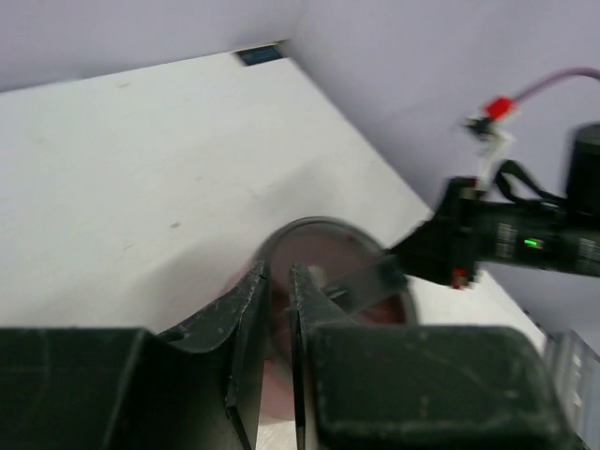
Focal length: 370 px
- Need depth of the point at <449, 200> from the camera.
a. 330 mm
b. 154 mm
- a.
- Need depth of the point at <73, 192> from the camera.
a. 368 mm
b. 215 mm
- a.
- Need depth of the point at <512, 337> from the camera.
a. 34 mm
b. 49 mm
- a.
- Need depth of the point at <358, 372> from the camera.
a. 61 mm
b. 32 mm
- b.
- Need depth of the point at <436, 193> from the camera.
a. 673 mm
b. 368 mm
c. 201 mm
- a.
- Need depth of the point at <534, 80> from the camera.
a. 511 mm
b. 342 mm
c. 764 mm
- a.
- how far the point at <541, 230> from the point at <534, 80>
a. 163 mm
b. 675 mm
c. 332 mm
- c.
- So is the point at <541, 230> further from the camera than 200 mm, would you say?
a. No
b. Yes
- b.
